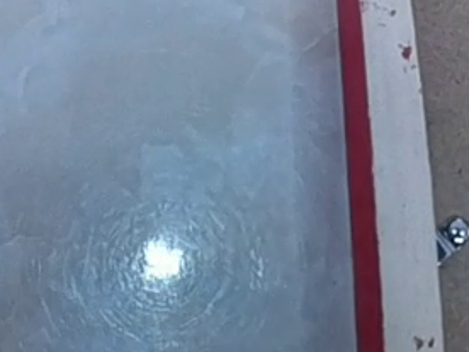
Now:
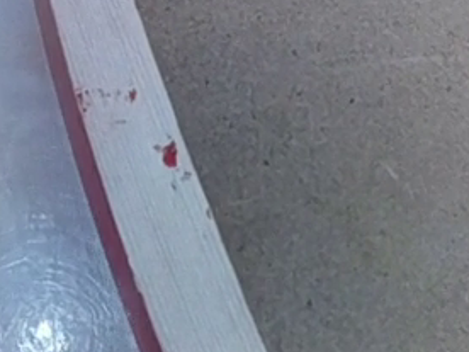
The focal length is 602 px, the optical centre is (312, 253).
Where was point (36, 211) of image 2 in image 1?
[265, 119]
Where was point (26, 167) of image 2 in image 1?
[263, 88]
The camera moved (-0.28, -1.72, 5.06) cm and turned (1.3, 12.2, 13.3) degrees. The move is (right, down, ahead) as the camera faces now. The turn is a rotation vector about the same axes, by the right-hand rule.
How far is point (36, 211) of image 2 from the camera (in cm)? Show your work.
Same point in image 1: (265, 119)
Lens distortion: too large to triangulate
Depth ~ 10.2 cm
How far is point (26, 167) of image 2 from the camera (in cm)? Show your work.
Same point in image 1: (263, 88)
Lens distortion: too large to triangulate
Depth ~ 10.3 cm
